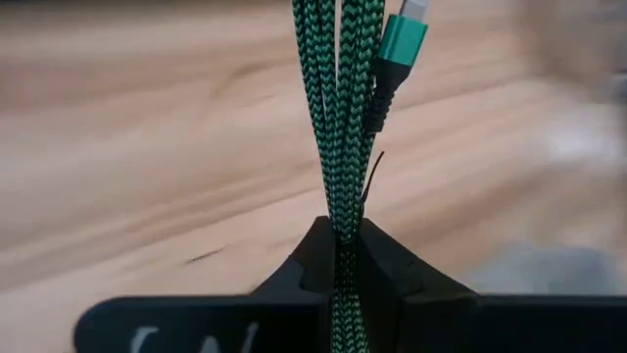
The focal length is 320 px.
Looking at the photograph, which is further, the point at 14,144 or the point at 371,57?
the point at 14,144

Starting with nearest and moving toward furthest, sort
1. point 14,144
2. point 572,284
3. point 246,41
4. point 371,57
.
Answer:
point 371,57 → point 14,144 → point 246,41 → point 572,284

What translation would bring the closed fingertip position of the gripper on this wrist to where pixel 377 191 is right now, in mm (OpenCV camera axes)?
(49, -7, 194)

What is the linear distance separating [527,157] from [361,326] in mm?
378

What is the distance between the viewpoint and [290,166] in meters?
0.27

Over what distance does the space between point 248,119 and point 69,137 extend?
125 mm

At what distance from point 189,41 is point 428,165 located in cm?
24.8

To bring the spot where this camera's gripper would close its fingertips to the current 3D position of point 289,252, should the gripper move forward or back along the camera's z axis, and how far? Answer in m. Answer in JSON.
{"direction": "forward", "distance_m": 0.159}

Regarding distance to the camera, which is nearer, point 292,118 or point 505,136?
point 292,118

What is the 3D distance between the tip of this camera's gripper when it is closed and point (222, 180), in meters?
0.17

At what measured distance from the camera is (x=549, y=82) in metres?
0.40

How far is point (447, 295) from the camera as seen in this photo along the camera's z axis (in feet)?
0.19

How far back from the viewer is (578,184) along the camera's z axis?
1.362ft

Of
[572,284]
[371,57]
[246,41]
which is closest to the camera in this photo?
[371,57]

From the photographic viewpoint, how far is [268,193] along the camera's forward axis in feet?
0.87

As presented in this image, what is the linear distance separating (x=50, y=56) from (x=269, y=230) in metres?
0.20

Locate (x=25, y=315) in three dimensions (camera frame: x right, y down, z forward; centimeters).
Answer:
(-18.7, 8.7, 20.3)

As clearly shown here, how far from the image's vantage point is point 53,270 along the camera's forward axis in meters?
0.21

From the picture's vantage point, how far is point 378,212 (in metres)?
0.30

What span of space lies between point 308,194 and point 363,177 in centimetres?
18.4

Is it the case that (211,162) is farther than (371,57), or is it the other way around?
(211,162)

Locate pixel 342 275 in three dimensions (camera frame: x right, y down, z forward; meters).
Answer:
(0.008, 0.029, 0.097)

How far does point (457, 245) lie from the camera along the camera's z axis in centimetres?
33.5

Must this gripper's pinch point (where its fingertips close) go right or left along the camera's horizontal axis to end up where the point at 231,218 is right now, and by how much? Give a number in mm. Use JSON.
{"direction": "left", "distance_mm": 77}

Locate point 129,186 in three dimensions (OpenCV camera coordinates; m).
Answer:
(-0.135, 0.005, 0.228)

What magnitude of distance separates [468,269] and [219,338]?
35.8cm

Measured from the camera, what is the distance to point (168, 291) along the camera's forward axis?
23.4 cm
